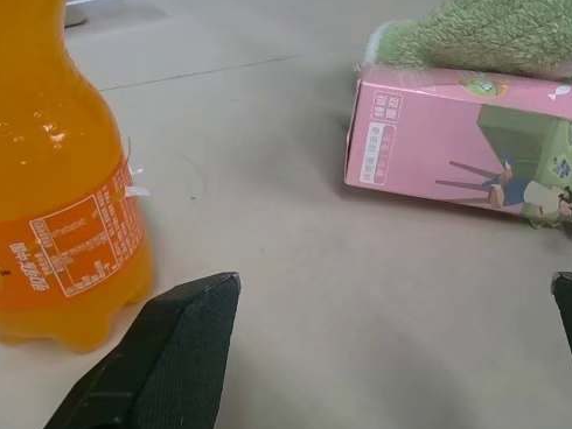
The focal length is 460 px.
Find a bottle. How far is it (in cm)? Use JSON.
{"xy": [64, 252], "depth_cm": 12.6}
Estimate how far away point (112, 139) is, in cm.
13.1
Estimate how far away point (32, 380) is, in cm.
13.8
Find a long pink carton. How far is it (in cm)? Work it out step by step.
Position in the image: (544, 152)
Endpoints: (532, 219), (551, 82)
Size in the image = √((551 - 532)² + (219 - 82)²) = 138 px
True size ≈ 6.1 cm
Distance from the camera = focal length × true size / size in the image = 460 × 6.1 / 138 = 20.3 cm
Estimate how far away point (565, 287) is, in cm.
9.6
